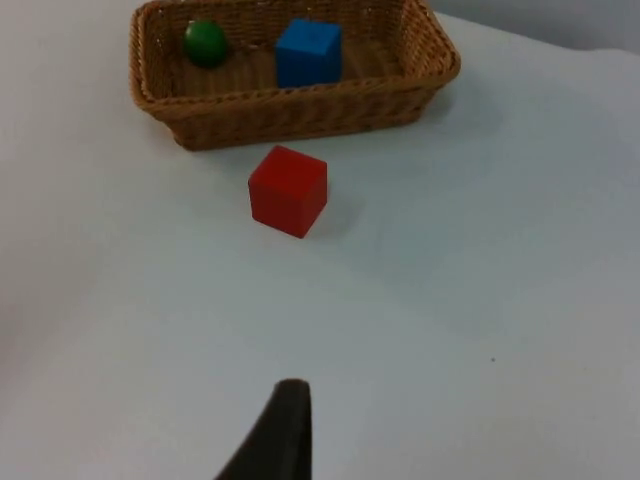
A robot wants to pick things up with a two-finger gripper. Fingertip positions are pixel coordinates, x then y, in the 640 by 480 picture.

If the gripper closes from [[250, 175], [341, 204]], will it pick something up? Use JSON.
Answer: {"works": true}

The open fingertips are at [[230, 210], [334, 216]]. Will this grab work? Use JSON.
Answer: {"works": true}

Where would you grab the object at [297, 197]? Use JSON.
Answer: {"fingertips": [[239, 209], [338, 196]]}

